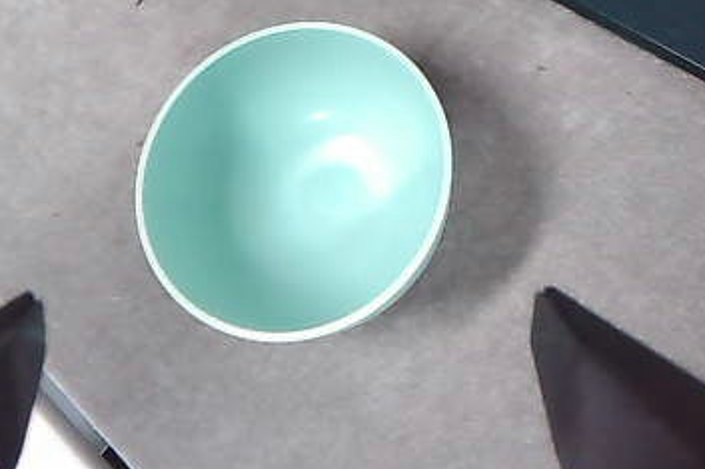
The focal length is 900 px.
What is the fingertip distance to the teal bowl seen at 296,166? Answer: 26.0 cm
